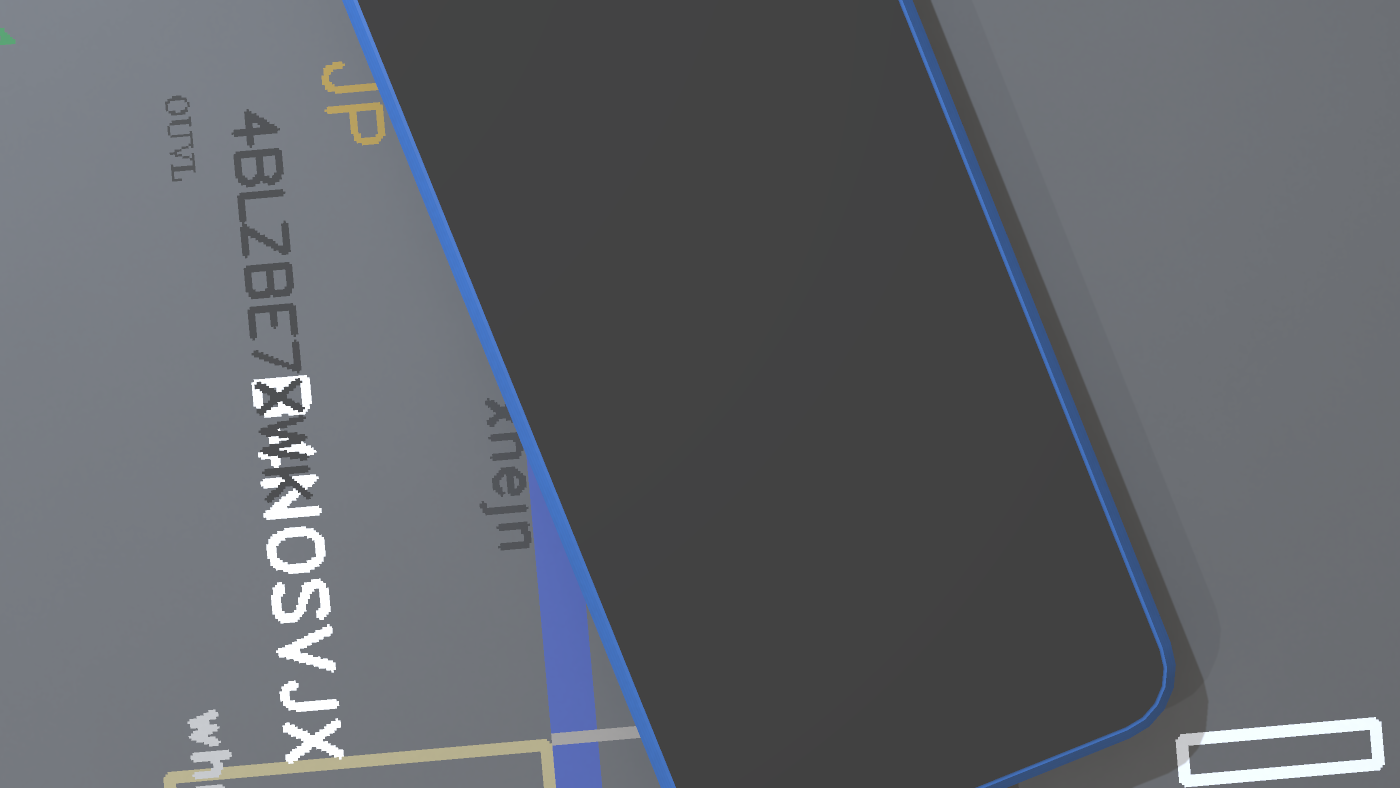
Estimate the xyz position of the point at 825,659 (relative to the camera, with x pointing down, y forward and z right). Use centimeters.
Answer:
(3.4, 22.9, 1.6)

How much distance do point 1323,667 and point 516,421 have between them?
11.2cm

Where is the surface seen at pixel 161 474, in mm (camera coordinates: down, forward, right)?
(11, 237, -72)

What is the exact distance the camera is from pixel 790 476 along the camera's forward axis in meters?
0.228

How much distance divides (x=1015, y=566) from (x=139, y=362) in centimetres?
11.9

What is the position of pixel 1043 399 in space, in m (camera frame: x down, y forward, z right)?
(0.001, 0.228, 0.044)

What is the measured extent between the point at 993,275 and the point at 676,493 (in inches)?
1.95

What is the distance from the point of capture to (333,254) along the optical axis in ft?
0.775

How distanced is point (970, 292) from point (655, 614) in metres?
0.058

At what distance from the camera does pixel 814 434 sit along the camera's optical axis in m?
0.228

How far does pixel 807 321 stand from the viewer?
228mm

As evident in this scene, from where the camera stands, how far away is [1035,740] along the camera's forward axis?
229 millimetres

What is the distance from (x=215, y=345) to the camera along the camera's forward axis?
0.776ft

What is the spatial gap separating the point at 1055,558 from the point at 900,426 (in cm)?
2.6

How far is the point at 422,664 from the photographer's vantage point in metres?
0.237

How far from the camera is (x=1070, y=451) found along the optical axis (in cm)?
22.8

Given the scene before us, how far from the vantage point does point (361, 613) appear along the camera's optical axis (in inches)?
9.32
